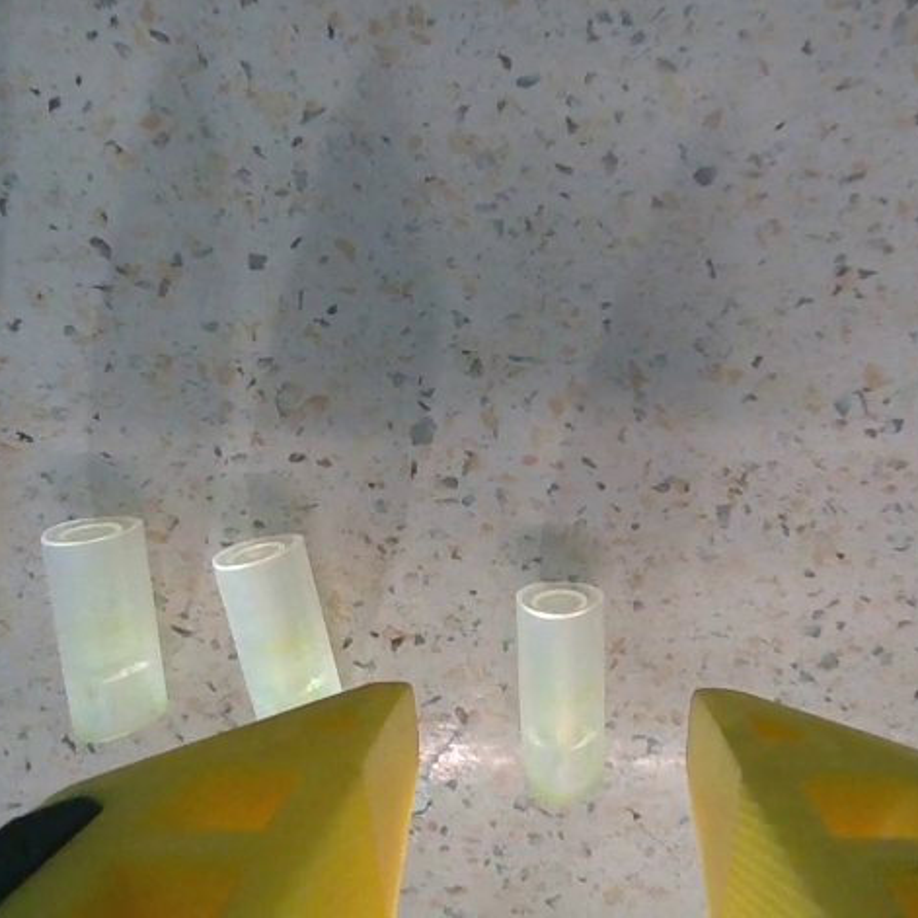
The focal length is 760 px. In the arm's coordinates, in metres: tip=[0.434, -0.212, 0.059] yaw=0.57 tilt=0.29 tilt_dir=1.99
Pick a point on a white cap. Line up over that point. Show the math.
White cap: pixel (264, 577)
Spot straight below the gripper: (540, 593)
Offset right in the image ≈ -0.047 m
Offset up in the image ≈ 0.006 m
Image right, in the arm's axes = (cos(yaw), sin(yaw)) = (cos(0.57), sin(0.57)) = (0.842, 0.540)
Image up, in the arm's axes = (-sin(yaw), cos(yaw)) = (-0.540, 0.842)
Move = offset right * image right + offset up * image up = -0.047 * (0.842, 0.540) + 0.006 * (-0.540, 0.842) = (-0.043, -0.020) m
Target = tip + move = (0.434, -0.212) + (-0.043, -0.020) = (0.391, -0.232) m
Length of the move = sqrt((-0.043)^2 + (-0.020)^2) = 0.047 m
Lined up already (within 0.02 m)? 0.047 >= 0.02, so no
